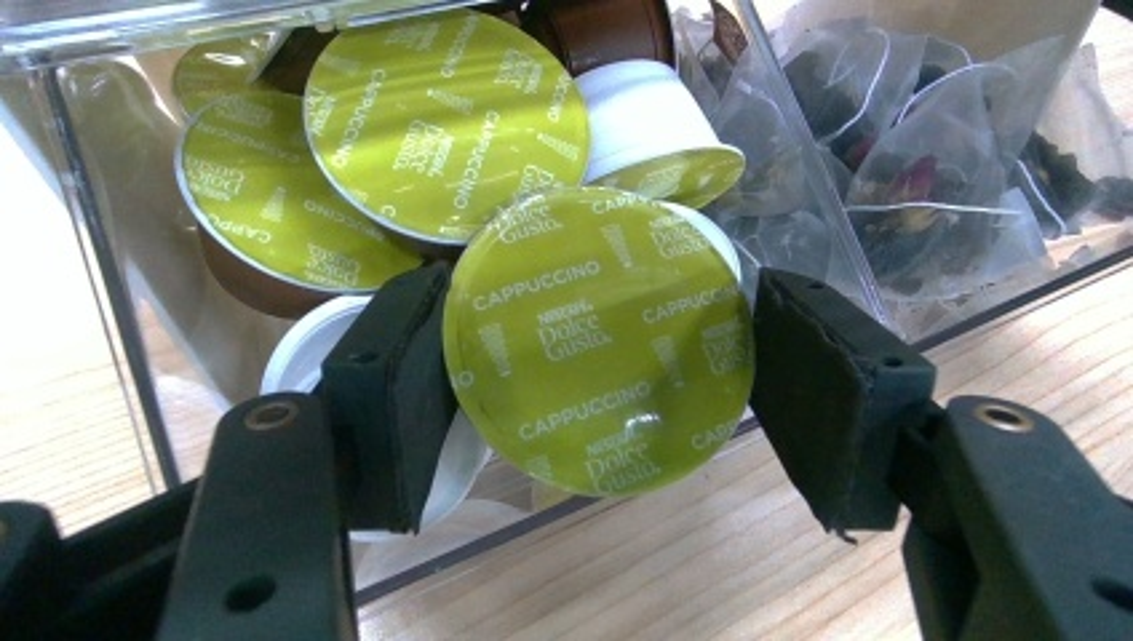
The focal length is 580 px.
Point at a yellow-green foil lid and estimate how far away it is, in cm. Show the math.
Pixel: (599, 361)
Opposite edges: (598, 188), (598, 495)
Span in pixels = 495 - 188 = 307 px
Real span: about 4.8 cm
Depth = focal length * real span / span in pixels = 580 * 4.8 / 307 = 9.1 cm
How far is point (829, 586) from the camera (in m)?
0.16
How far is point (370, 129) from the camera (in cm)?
10.2
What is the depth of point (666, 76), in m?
0.13
